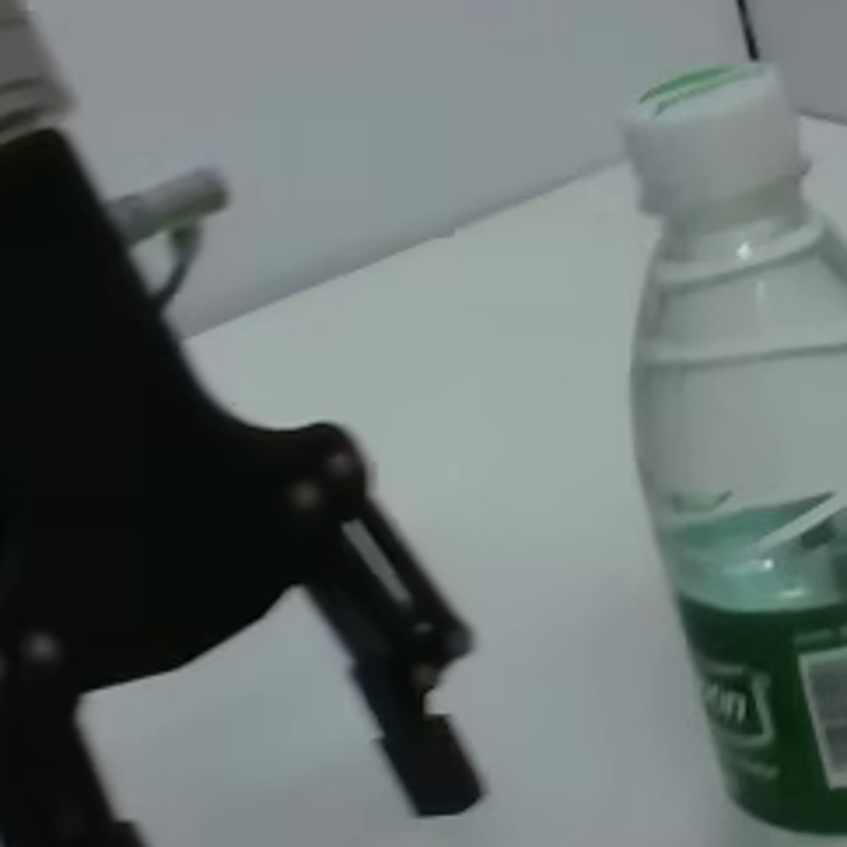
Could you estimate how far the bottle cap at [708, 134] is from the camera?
38.4 centimetres

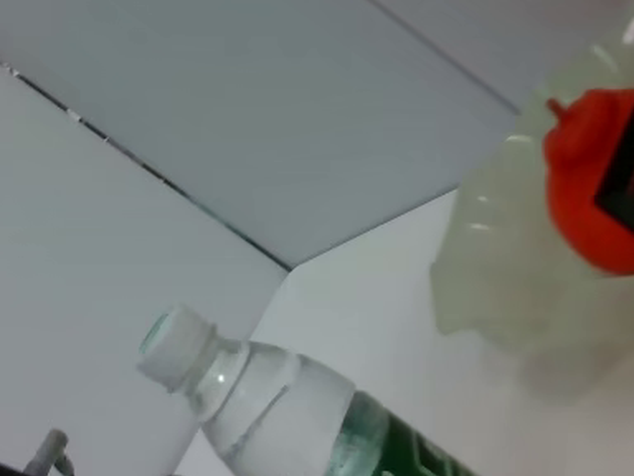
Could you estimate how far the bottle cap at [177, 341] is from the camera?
39.4 centimetres

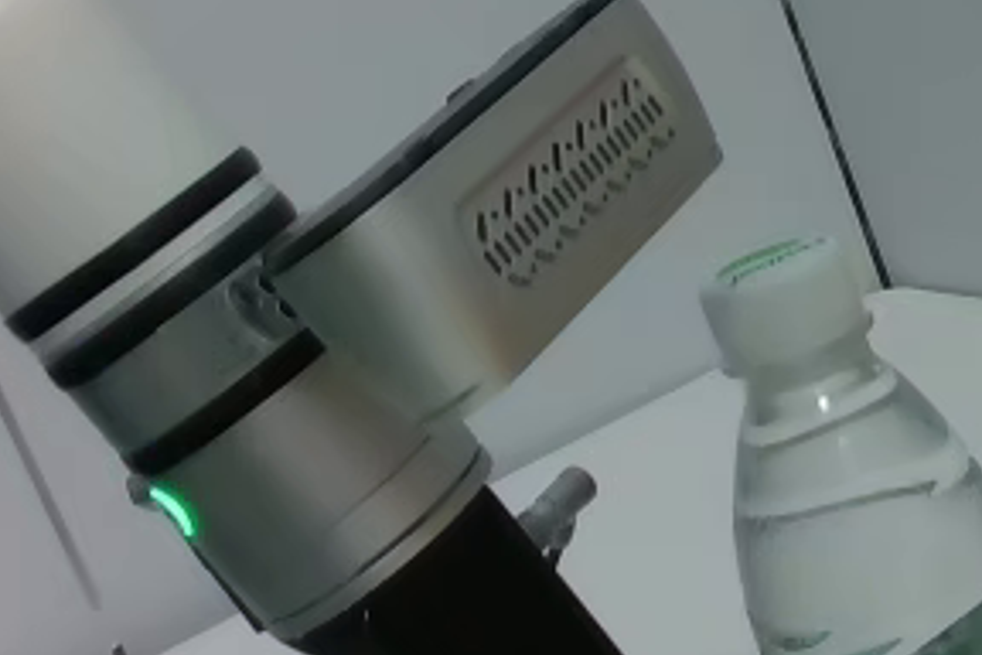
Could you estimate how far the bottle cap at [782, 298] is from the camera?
41.6 centimetres

